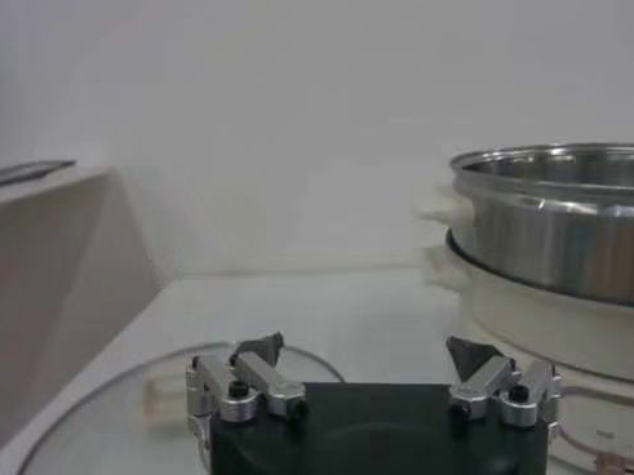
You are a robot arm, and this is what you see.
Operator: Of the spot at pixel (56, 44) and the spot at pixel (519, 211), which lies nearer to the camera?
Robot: the spot at pixel (519, 211)
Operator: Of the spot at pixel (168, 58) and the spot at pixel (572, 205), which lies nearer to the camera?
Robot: the spot at pixel (572, 205)
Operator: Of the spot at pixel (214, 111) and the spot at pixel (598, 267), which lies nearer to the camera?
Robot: the spot at pixel (598, 267)
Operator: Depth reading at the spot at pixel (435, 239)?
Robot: about 70.6 cm
